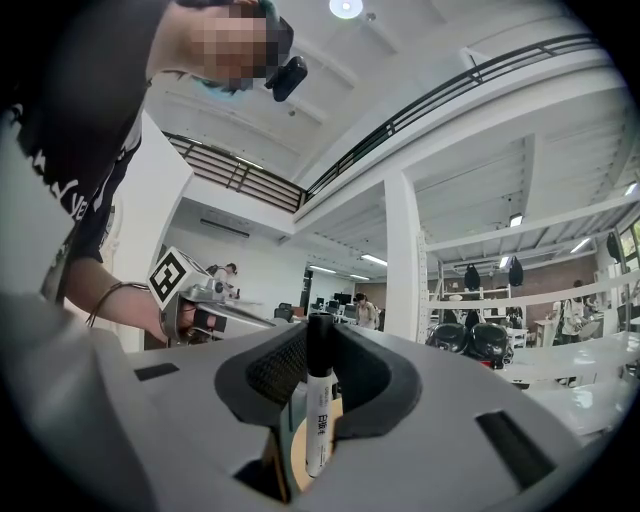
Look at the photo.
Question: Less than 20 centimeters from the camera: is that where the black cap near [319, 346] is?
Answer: Yes

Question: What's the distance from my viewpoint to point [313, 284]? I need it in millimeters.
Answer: 5201 millimeters

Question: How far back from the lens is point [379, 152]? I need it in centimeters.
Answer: 148.6 centimeters

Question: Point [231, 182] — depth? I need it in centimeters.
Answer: 292.5 centimeters

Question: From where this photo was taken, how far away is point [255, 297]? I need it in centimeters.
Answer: 388.4 centimeters

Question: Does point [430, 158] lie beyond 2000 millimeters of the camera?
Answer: No

